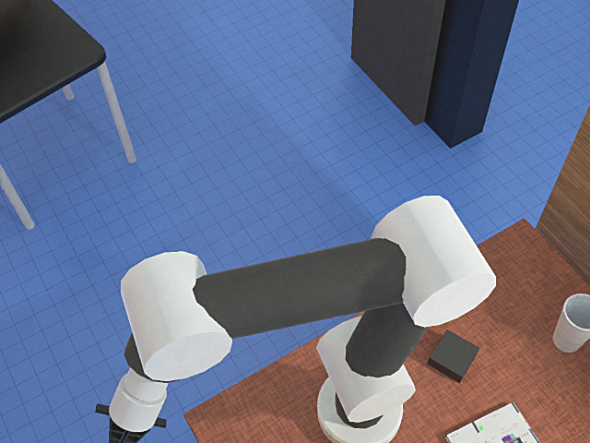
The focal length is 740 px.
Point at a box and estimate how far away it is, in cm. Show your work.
Location: (453, 355)
Edge pixels: (442, 373), (463, 339)
Span in the image = √((463 − 442)² + (373 − 339)²) = 40 px
Real span ≈ 6.8 cm
Distance from the camera = focal length × real span / span in the image = 740 × 6.8 / 40 = 125.8 cm
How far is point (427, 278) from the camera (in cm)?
81.1
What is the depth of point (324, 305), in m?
0.842
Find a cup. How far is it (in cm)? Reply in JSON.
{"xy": [567, 330], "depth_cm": 120.9}
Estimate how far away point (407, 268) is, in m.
0.832
